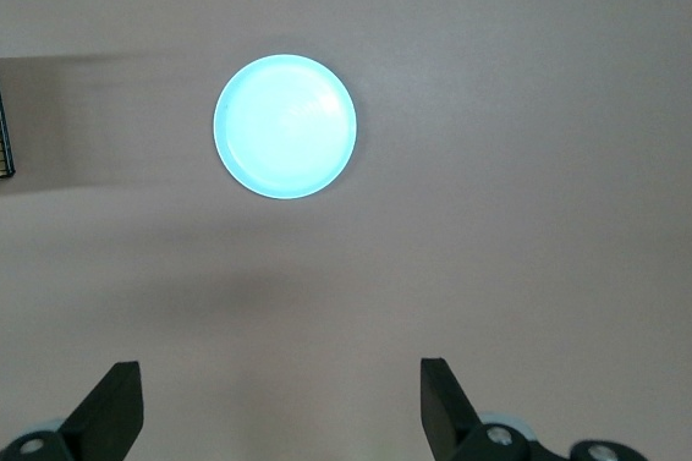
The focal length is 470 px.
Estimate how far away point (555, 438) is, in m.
0.68
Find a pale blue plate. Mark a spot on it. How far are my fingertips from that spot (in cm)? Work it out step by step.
Where the fingertips would meet: at (281, 368), depth ~ 16.4 cm
Pale blue plate: at (283, 114), depth ~ 62.4 cm
Forward = object depth - fingertip depth = 62.4 - 16.4 = 46.0 cm
Right of the fingertips ~ -2.8 cm
Down from the fingertips ~ -16.8 cm
Total distance = sqrt(forward**2 + right**2 + down**2) = sqrt(46.0**2 + (-2.8)**2 + (-16.8)**2) = 49.1 cm
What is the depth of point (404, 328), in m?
0.66
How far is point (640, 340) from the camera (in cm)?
66.1
